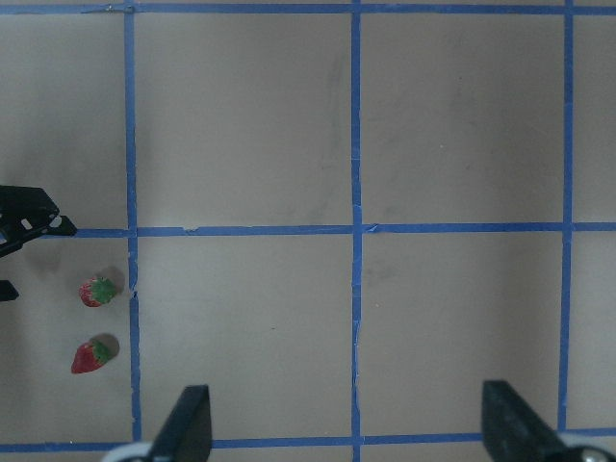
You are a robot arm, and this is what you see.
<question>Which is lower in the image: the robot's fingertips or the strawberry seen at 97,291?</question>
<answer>The robot's fingertips are lower in the image.</answer>
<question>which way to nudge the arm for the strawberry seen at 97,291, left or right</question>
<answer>left</answer>
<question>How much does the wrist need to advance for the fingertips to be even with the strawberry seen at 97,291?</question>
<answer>The strawberry seen at 97,291 is 0.302 metres ahead.</answer>
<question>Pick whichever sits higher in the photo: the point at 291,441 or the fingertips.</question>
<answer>The fingertips are higher in the photo.</answer>
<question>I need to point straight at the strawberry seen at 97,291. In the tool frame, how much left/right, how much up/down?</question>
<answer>It's 0.237 metres to the left and 0.035 metres down.</answer>
